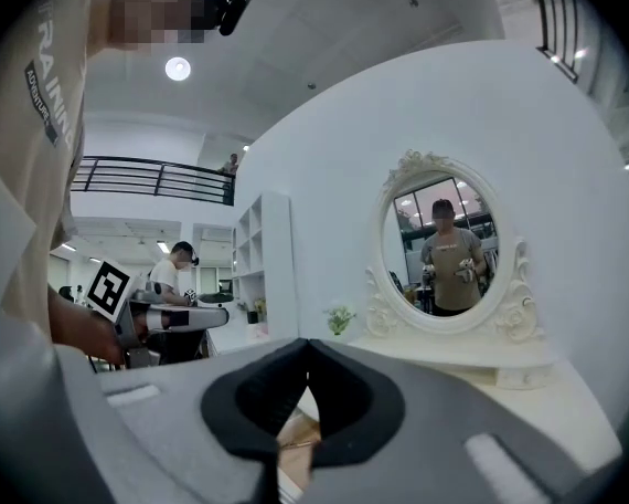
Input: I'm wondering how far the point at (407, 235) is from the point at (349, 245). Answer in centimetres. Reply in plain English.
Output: Estimated: 31.9cm.
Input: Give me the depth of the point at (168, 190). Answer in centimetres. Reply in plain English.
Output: 256.3cm, roughly.
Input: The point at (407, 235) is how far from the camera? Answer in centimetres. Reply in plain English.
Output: Estimated at 70.4cm.
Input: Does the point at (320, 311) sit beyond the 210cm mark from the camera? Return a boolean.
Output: False
